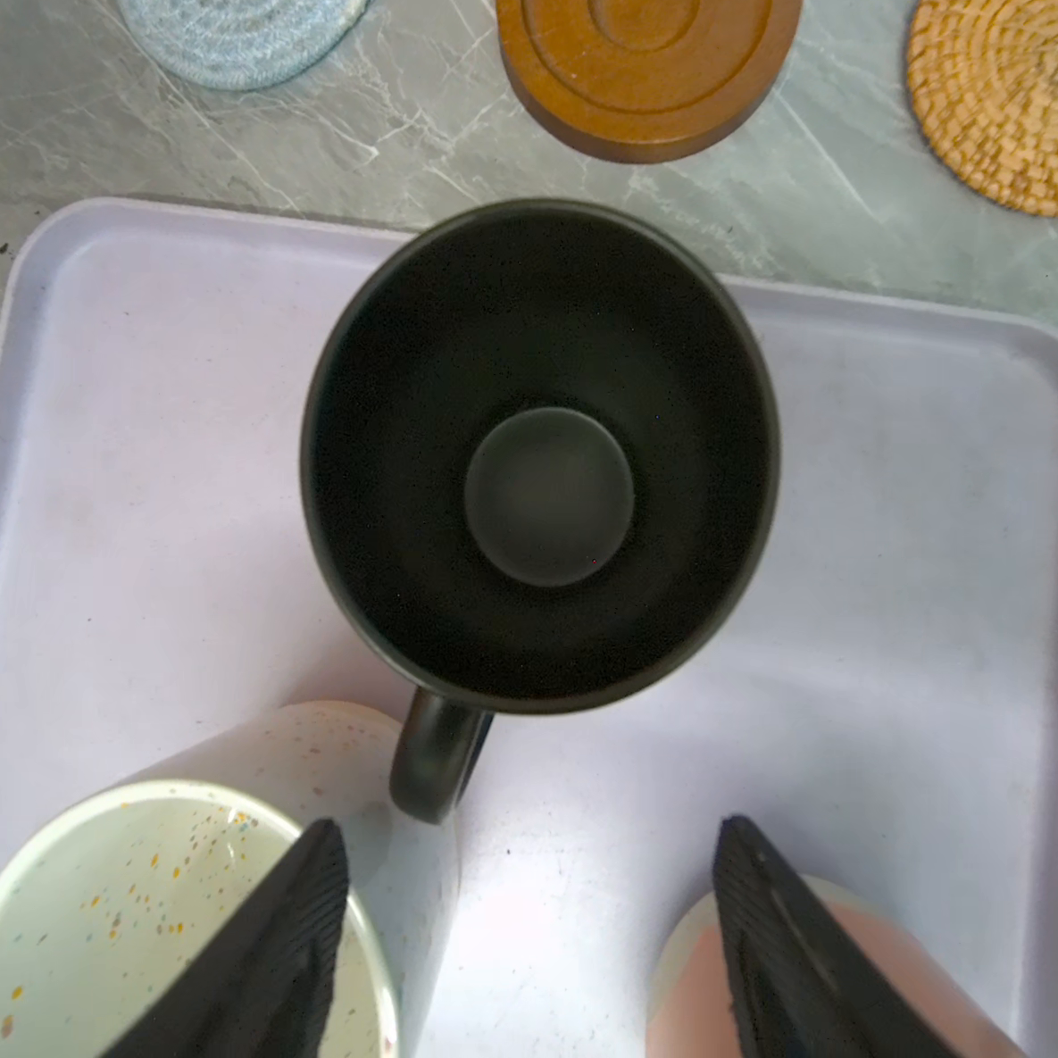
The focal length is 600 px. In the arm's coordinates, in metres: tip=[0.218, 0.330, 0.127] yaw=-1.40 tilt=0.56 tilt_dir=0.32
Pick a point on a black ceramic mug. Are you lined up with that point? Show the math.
Black ceramic mug: pixel (541, 449)
Going straight down, the gripper lands at: (555, 694)
Gap right in the picture ≈ -0.003 m
Gap up in the picture ≈ 0.077 m
Picture right, in the arm's axes = (cos(yaw), sin(yaw)) = (cos(-1.40), sin(-1.40)) = (0.170, -0.985)
Picture up, in the arm's axes = (-sin(yaw), cos(yaw)) = (0.985, 0.170)
Move = gap right × picture right + gap up × picture up = -0.003 × (0.170, -0.985) + 0.077 × (0.985, 0.170) = (0.075, 0.016) m
New position = tip + move = (0.218, 0.330) + (0.075, 0.016) = (0.293, 0.346) m
Length of the move = √(0.075² + 0.016²) = 0.077 m
Lined up (within 0.02 m)? 0.077 ≥ 0.02, so no
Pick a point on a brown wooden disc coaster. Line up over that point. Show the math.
Brown wooden disc coaster: pixel (642, 70)
Going straight down, the gripper lands at: (555, 694)
Gap right in the picture ≈ 0.034 m
Gap up in the picture ≈ 0.206 m
Picture right, in the arm's axes = (cos(yaw), sin(yaw)) = (cos(-1.40), sin(-1.40)) = (0.170, -0.985)
Picture up, in the arm's axes = (-sin(yaw), cos(yaw)) = (0.985, 0.170)
Move = gap right × picture right + gap up × picture up = 0.034 × (0.170, -0.985) + 0.206 × (0.985, 0.170) = (0.209, 0.002) m
New position = tip + move = (0.218, 0.330) + (0.209, 0.002) = (0.427, 0.332) m
Length of the move = √(0.209² + 0.002²) = 0.209 m
Already lined up (within 0.02 m)? 0.209 ≥ 0.02, so no
